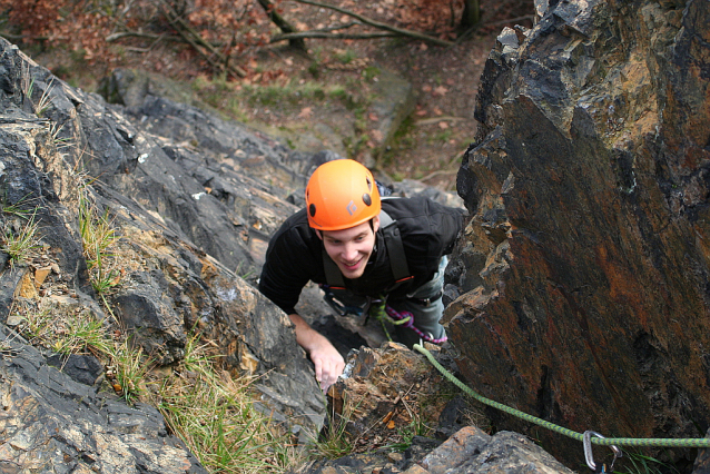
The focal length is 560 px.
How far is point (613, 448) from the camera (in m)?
2.182
